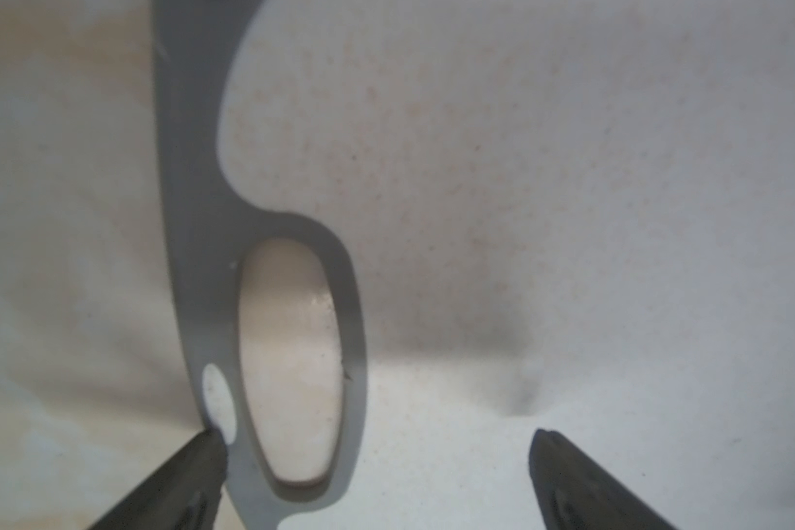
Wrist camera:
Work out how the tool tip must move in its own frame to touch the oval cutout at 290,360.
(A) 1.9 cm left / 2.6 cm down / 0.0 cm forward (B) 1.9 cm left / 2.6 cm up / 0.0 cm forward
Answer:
B
